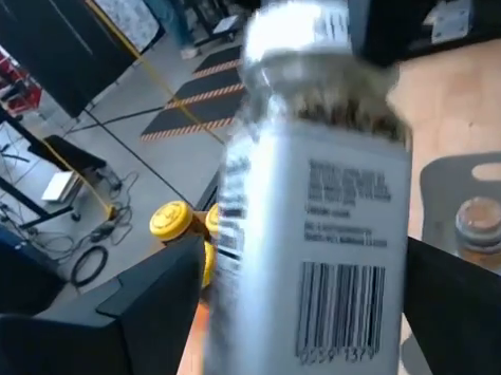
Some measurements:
| viewer distance to the spice jar at column 482, row 222 (m) | 0.260 |
| the spice jar at column 482, row 222 L/R | right |
